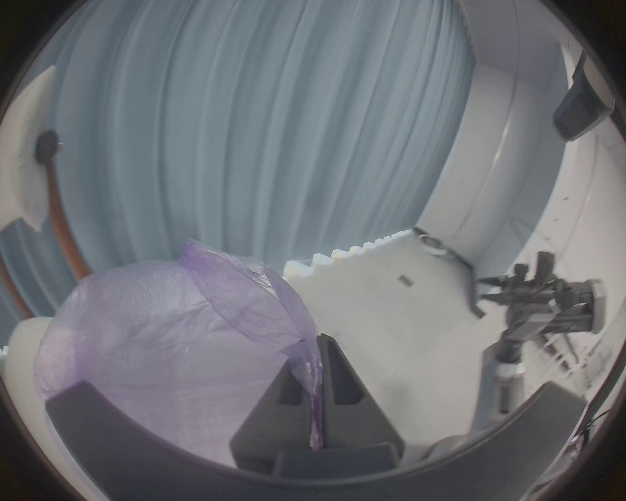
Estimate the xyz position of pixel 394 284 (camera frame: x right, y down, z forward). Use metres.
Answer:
(0.594, 0.247, 1.164)

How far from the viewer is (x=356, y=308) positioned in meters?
0.894

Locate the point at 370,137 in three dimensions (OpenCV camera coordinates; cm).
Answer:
(28.1, -55.7, 71.3)

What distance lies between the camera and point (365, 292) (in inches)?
39.84

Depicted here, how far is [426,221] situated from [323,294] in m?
1.904

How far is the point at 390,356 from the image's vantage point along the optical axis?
0.681 m

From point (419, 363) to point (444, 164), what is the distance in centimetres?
203.1

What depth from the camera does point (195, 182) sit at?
1.236ft

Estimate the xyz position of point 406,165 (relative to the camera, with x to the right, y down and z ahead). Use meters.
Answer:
(0.681, -0.624, 1.059)

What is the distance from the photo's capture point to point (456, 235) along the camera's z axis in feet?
6.029

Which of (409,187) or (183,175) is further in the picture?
(409,187)

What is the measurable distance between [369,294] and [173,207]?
3.465 ft

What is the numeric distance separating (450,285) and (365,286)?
1.099 meters

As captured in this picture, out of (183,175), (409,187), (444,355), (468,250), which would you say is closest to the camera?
(183,175)

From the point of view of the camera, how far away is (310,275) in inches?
40.01

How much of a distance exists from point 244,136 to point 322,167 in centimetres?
36.4

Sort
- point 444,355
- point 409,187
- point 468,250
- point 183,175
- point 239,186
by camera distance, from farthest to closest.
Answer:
point 468,250
point 409,187
point 444,355
point 239,186
point 183,175

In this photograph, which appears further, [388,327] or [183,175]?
[388,327]

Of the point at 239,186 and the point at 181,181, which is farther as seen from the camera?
the point at 239,186

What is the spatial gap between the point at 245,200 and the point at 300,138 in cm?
28.2

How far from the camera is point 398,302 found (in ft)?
3.335

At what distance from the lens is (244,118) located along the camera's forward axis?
0.384 meters

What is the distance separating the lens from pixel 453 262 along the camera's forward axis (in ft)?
6.263
